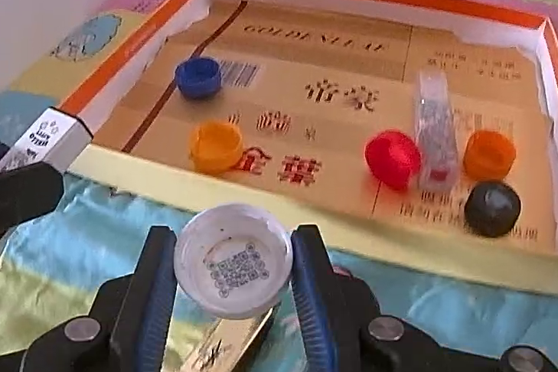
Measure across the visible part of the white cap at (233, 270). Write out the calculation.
Real size: about 3.0 cm
Endpoints: (233, 203), (233, 319)
Size in the image = 319 - 203 = 116 px
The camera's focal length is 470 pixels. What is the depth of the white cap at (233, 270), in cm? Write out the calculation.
Distance = focal length * real size / size in the image = 470 * 3.0 / 116 = 12.2 cm
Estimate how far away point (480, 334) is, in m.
0.17
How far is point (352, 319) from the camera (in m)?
0.08
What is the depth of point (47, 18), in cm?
39.7
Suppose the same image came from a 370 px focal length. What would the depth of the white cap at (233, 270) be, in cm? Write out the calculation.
Distance = focal length * real size / size in the image = 370 * 3.0 / 116 = 9.6 cm
